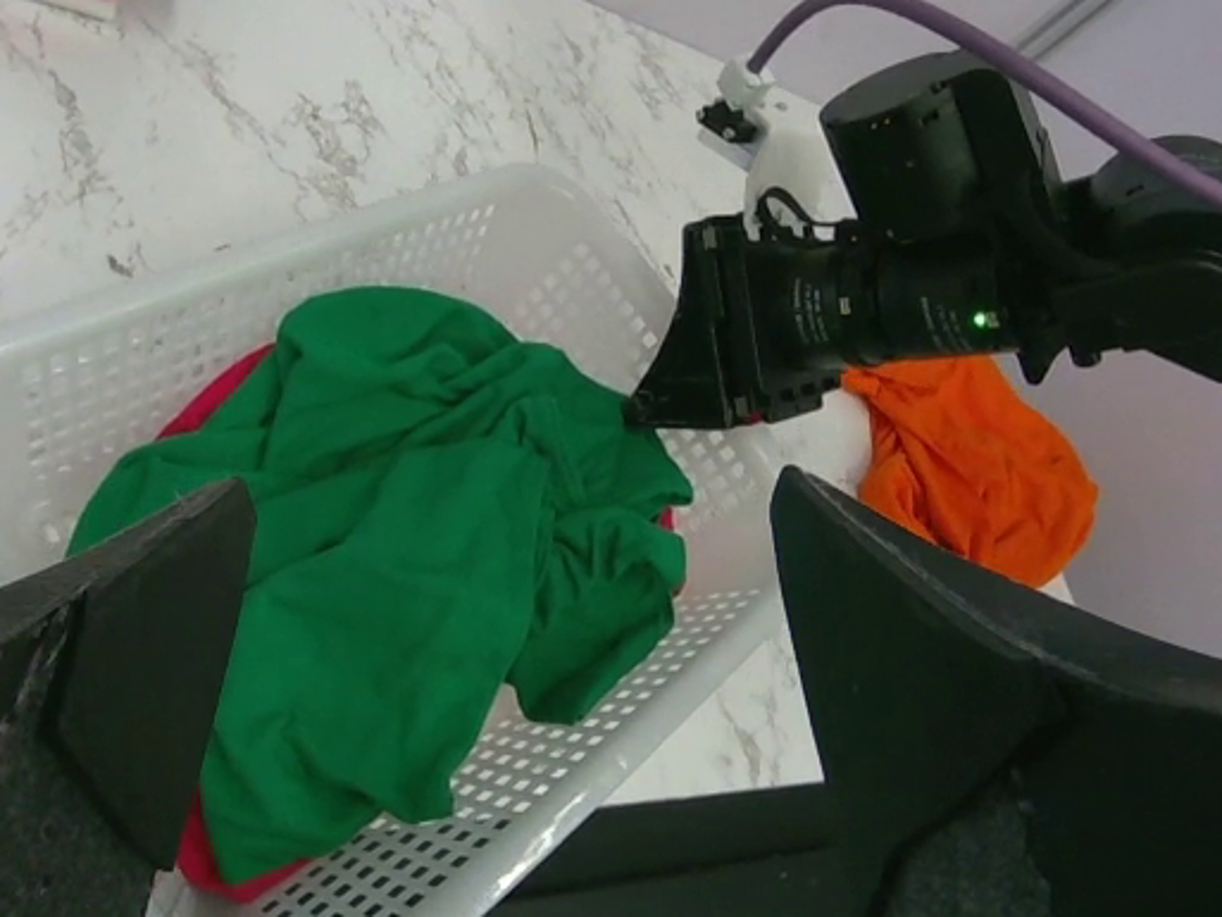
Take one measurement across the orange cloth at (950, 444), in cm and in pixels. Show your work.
Physical size ~ 21.9 cm
Edge pixels: (868, 403), (1094, 516)
Apparent size = sqrt((1094 - 868)**2 + (516 - 403)**2) = 253 px
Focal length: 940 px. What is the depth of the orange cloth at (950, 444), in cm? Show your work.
Depth = focal length * physical size / apparent size = 940 * 21.9 / 253 = 81.4 cm
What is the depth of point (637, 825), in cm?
49.2
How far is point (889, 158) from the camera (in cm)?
34.2
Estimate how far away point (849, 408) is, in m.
0.79
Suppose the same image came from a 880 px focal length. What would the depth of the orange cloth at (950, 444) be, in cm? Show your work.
Depth = focal length * physical size / apparent size = 880 * 21.9 / 253 = 76.2 cm
